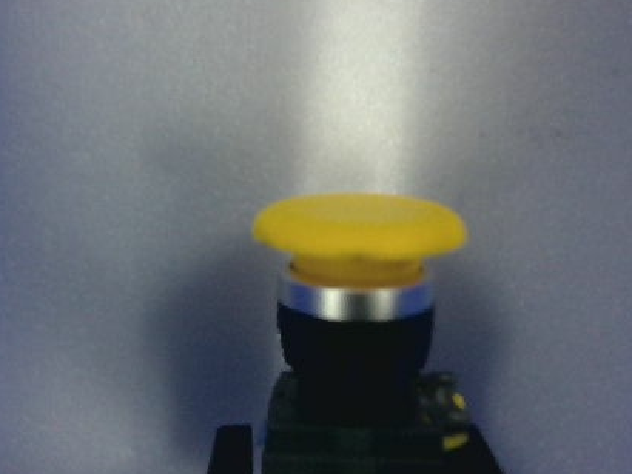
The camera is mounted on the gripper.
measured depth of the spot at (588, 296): 17 cm.
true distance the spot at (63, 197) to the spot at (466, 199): 9 cm.
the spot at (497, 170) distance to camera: 16 cm.
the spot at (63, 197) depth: 16 cm.
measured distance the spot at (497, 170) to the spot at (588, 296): 4 cm.
